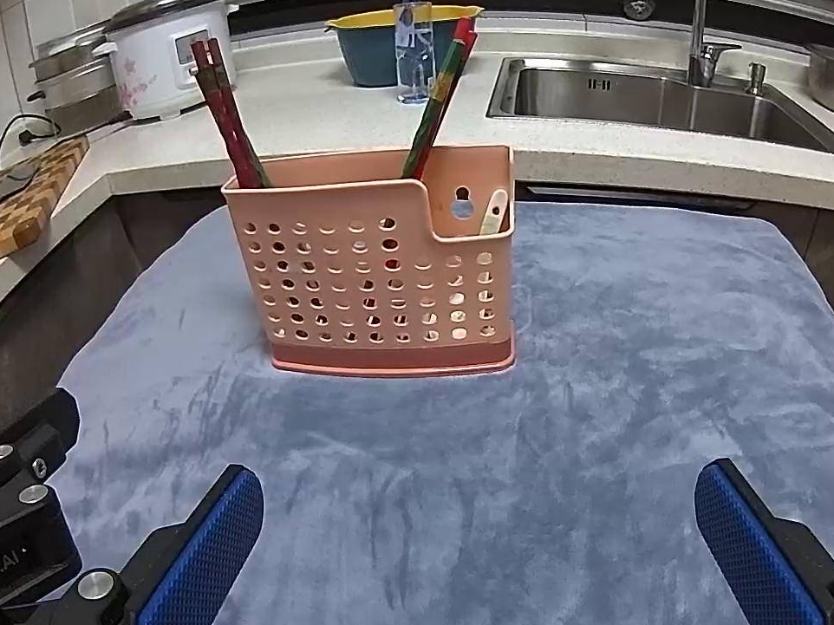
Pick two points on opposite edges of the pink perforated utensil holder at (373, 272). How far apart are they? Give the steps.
Physical span ≈ 15.7 cm
Edge pixels: (366, 150), (379, 375)
Span in pixels = √((379 - 366)² + (375 - 150)²) = 225 px
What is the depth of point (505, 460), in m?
0.31
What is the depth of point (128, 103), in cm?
77.9
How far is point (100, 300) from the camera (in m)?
0.66
